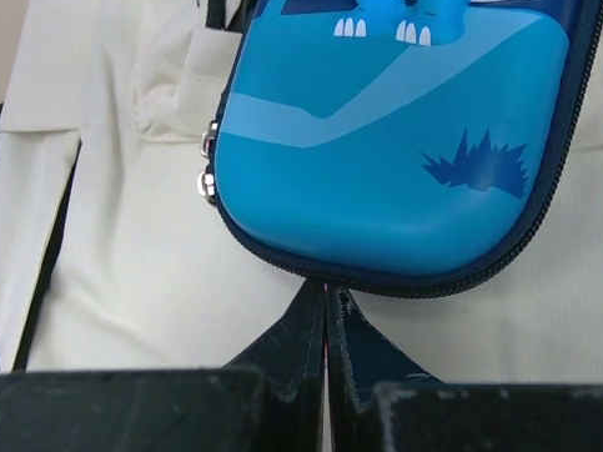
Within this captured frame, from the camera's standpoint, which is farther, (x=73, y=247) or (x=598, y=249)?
(x=73, y=247)

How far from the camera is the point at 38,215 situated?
231 mm

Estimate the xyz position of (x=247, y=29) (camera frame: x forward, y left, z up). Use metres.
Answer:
(0.146, 0.016, 0.058)

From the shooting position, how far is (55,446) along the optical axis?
0.104 ft

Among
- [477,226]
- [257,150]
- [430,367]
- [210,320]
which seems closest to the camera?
[477,226]

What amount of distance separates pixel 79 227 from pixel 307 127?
0.461ft

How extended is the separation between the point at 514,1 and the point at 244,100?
72 millimetres

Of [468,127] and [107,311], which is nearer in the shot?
[468,127]

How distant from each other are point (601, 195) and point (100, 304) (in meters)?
0.192

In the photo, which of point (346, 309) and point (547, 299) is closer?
point (346, 309)

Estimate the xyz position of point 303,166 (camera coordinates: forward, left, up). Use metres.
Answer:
(0.124, -0.001, 0.015)

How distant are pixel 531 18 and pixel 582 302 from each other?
8.2cm

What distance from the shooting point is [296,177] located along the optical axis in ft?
0.409

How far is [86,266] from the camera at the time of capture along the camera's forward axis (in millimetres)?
217

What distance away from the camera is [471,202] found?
0.349 feet

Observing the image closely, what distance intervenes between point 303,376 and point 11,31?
329 mm

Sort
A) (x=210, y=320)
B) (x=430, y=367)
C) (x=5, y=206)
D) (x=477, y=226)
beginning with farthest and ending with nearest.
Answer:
1. (x=5, y=206)
2. (x=210, y=320)
3. (x=430, y=367)
4. (x=477, y=226)

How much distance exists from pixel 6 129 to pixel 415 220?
0.224 m

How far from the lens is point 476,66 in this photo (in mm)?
110

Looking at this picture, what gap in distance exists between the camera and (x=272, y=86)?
0.435ft

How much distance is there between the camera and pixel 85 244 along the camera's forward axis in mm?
219

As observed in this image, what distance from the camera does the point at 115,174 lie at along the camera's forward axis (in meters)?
0.221

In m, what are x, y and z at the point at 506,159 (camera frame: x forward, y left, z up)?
(0.106, -0.045, 0.015)
